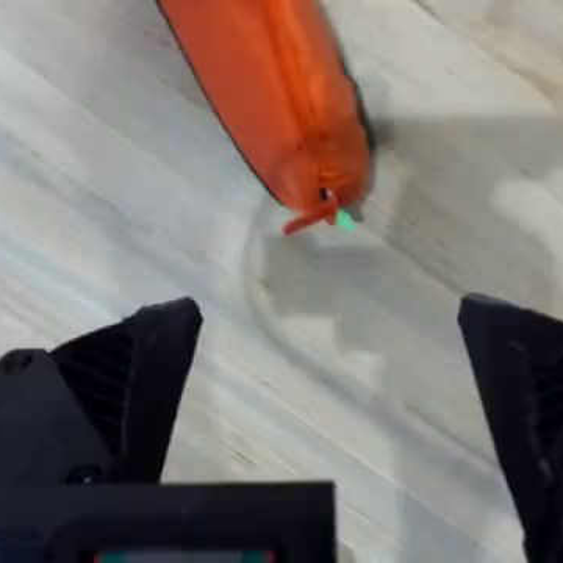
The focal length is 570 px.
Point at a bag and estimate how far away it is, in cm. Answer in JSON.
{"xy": [265, 78], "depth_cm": 29.7}
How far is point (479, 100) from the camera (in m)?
0.37
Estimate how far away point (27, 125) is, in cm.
39.2
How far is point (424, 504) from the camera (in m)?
0.44
